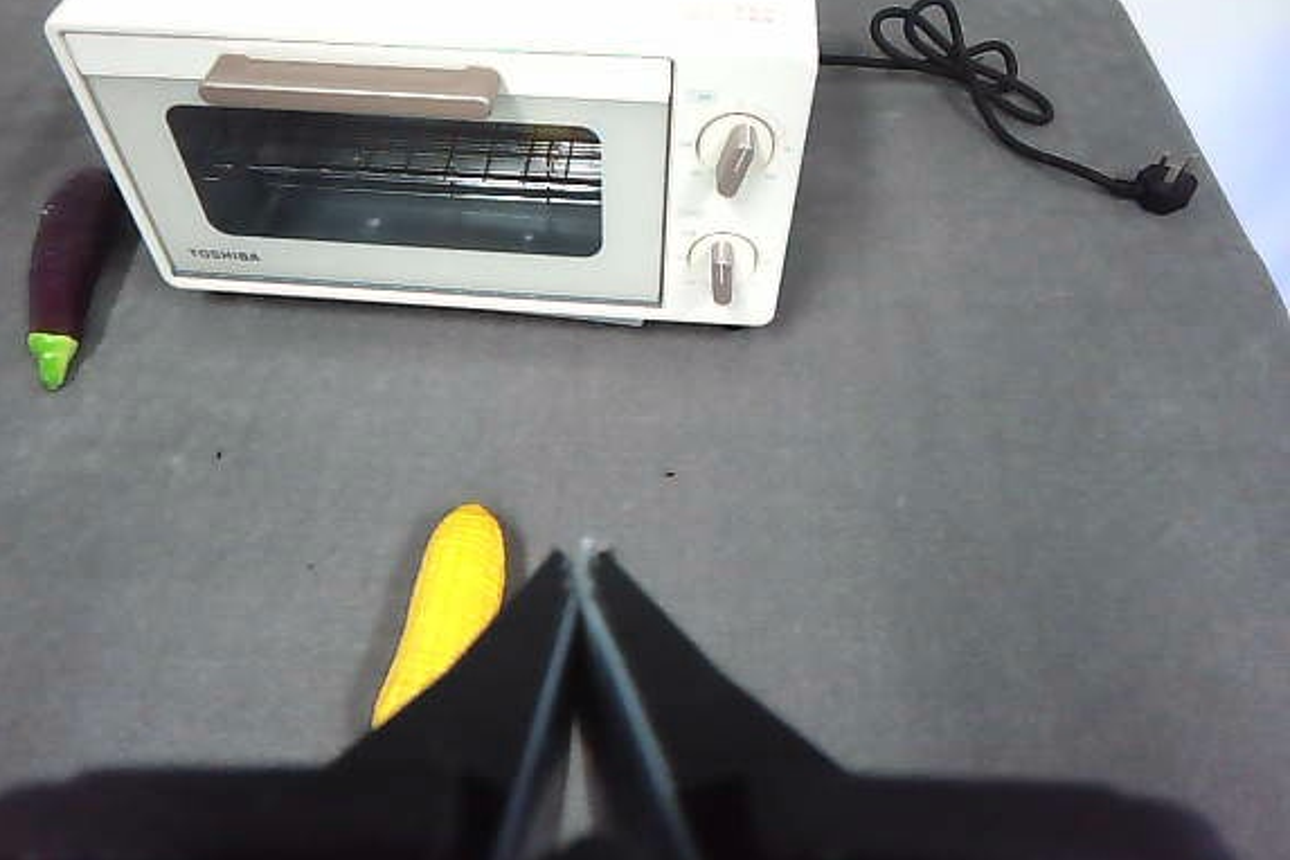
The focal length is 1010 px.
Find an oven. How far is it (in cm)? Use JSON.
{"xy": [458, 91], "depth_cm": 45.4}
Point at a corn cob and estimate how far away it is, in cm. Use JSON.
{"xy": [442, 608], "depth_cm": 45.2}
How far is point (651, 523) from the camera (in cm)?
53.0
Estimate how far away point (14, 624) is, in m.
0.493
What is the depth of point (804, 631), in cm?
49.1
